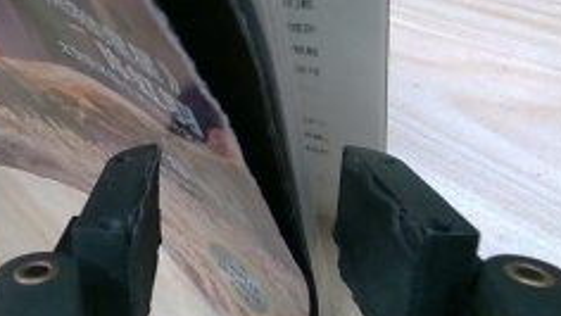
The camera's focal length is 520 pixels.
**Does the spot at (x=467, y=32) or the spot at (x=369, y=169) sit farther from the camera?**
the spot at (x=467, y=32)

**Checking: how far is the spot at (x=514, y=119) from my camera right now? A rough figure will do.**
8in

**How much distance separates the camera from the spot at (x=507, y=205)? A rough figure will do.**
7in

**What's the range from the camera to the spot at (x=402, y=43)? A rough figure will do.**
9in

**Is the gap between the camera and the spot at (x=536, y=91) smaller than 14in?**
yes

